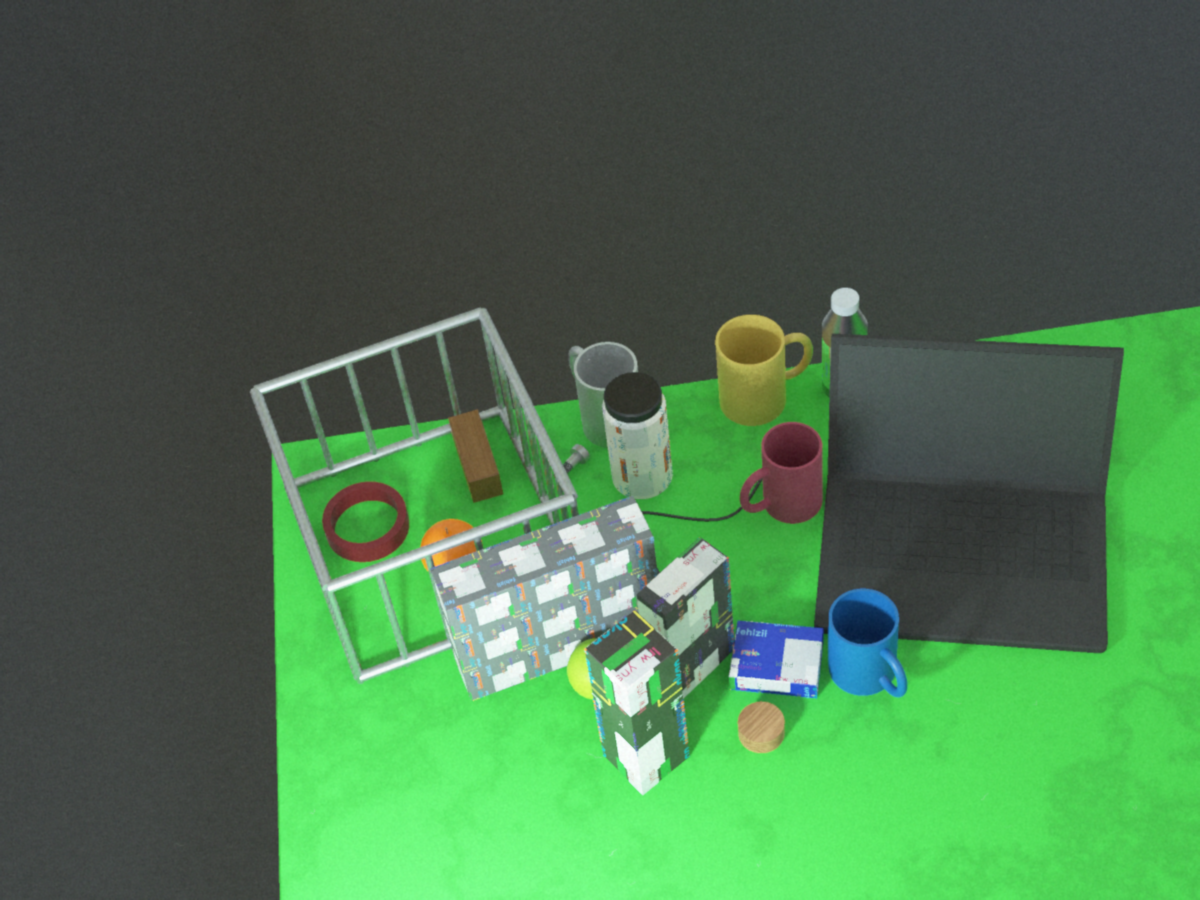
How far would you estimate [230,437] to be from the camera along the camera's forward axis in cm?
330.7

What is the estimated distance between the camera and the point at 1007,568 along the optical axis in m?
2.09

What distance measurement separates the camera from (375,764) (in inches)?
79.81

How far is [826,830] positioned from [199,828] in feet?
4.05

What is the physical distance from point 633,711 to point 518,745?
8.53 inches

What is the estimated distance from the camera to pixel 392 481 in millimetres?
2255

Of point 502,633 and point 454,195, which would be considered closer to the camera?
point 502,633

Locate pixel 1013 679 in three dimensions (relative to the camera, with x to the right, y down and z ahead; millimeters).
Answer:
(426, 237, 2022)

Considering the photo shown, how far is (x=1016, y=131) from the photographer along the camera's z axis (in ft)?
11.78

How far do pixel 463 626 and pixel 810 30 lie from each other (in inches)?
85.64

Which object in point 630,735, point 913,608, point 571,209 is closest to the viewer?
point 630,735

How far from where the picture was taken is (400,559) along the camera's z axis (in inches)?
77.12

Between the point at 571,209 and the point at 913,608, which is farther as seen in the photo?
the point at 571,209

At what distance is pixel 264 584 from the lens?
10.210ft

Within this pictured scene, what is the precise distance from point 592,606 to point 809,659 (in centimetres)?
23.2

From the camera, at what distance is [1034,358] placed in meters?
2.06

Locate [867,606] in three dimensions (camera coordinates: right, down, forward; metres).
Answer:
(0.275, 0.161, 2.014)
